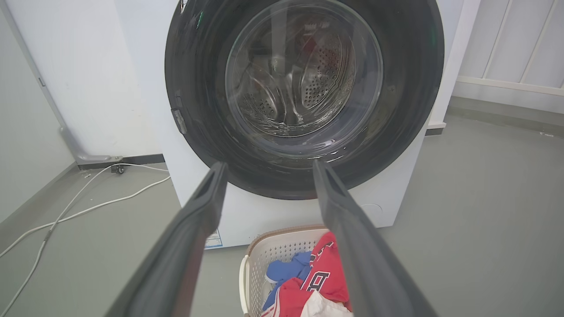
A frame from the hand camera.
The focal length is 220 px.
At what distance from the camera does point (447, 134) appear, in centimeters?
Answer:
It's about 122.7 cm away.
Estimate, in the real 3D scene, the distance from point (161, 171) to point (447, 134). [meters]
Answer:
Straight line: 1.571 m.
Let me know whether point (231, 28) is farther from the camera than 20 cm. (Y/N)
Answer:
Y
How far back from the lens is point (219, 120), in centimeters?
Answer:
I'd say 42.7 cm.
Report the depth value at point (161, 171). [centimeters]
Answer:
Looks like 105.4 cm.
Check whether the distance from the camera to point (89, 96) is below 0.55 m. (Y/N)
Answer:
N
